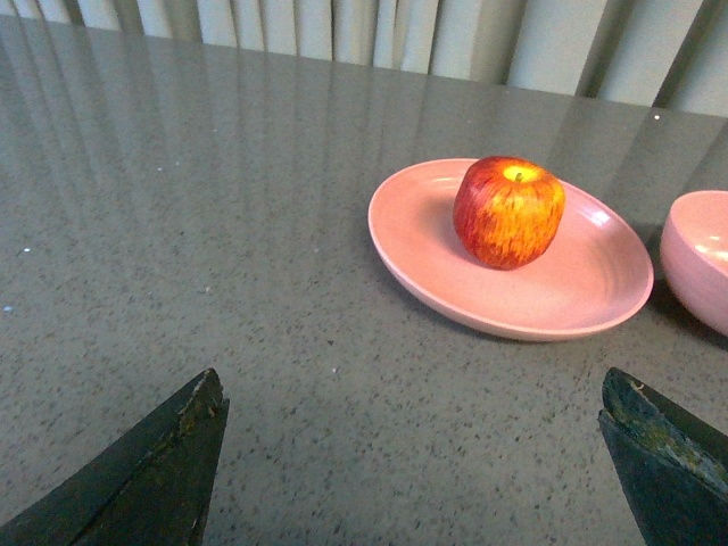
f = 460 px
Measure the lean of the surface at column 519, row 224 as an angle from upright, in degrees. 15 degrees.
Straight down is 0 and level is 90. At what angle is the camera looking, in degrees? 49 degrees.
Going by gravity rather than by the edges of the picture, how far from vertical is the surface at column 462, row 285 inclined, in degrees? 89 degrees.
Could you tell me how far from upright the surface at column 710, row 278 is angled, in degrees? 13 degrees.
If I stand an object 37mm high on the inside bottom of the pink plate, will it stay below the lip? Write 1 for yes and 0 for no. 0
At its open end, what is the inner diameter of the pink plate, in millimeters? 183mm.
